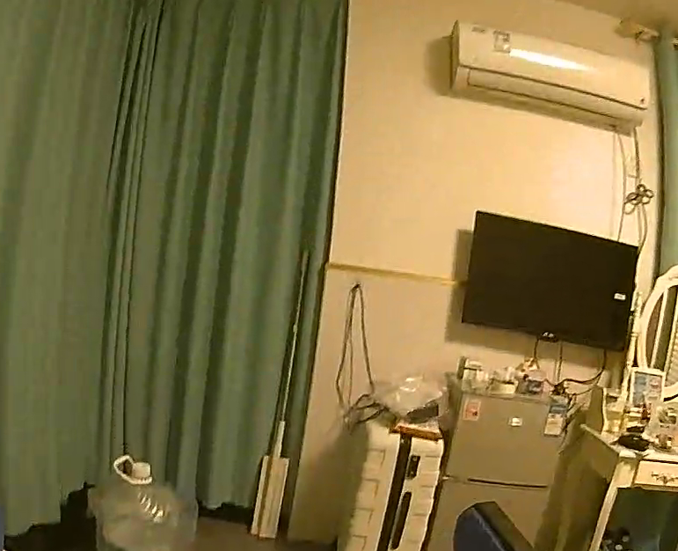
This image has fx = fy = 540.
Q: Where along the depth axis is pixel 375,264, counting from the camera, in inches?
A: About 85.1 inches.
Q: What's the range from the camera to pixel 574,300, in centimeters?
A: About 202.4 centimeters.
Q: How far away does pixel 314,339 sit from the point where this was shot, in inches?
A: About 85.5 inches.
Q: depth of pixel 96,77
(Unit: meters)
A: About 1.912 meters.
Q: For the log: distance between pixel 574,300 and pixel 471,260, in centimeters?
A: About 45.5 centimeters.
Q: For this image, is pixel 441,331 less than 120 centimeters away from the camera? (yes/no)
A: No.
